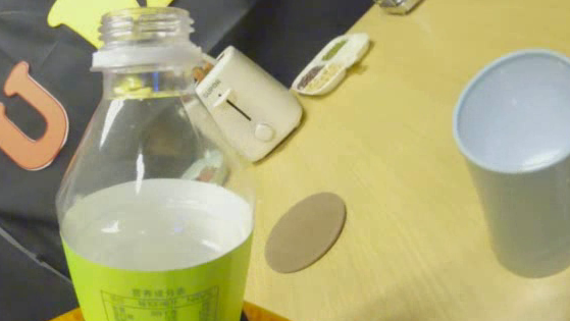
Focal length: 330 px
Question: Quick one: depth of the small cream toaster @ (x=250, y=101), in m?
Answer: 0.492m

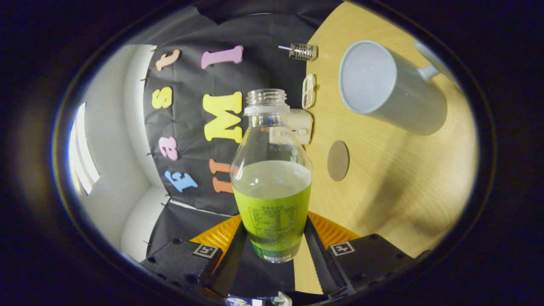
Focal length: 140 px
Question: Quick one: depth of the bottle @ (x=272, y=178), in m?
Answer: 0.084m

